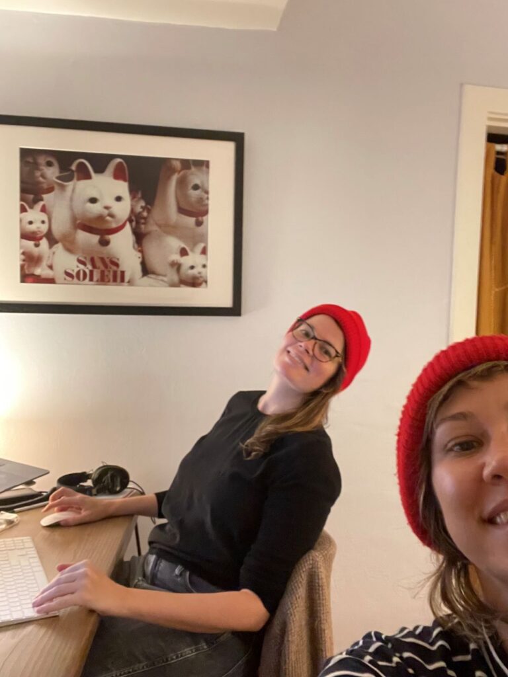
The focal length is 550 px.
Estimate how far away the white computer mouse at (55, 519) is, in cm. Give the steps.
Edge pixels: (40, 524), (75, 513)
Physical span ~ 9.0 cm
Apparent span = sqrt((75 - 40)**2 + (524 - 513)**2) = 37 px
Distance = focal length * physical span / apparent span = 550 * 9.0 / 37 = 133.8 cm
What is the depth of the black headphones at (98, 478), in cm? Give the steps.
Edge pixels: (57, 480), (130, 480)
Physical span ~ 21.5 cm
Apparent span = 130 - 57 = 73 px
Distance = focal length * physical span / apparent span = 550 * 21.5 / 73 = 162.0 cm
